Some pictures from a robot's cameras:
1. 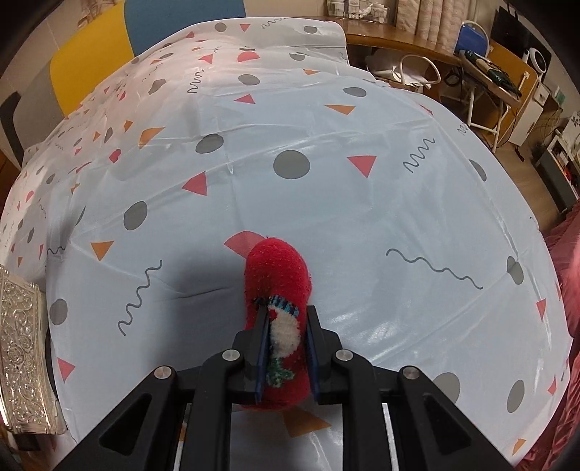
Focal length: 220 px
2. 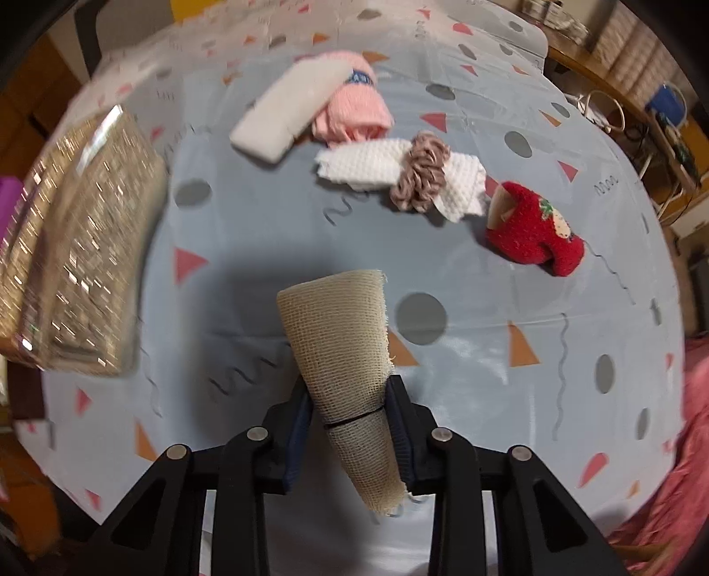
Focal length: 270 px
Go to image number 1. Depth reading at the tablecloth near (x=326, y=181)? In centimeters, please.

approx. 17.1 centimetres

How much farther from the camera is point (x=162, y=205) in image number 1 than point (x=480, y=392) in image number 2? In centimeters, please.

3.3 centimetres

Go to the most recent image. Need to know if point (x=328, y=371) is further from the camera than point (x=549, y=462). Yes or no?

no

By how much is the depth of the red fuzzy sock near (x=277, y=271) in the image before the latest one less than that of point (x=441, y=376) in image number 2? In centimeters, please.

2.5 centimetres

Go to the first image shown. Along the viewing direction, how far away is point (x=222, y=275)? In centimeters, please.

approx. 14.8 centimetres

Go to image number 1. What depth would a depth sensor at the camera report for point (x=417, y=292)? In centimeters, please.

approx. 13.1 centimetres

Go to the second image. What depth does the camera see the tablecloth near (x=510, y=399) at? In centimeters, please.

approx. 14.0 centimetres

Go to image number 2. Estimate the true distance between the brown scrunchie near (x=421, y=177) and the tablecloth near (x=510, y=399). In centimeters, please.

approx. 14.4 centimetres

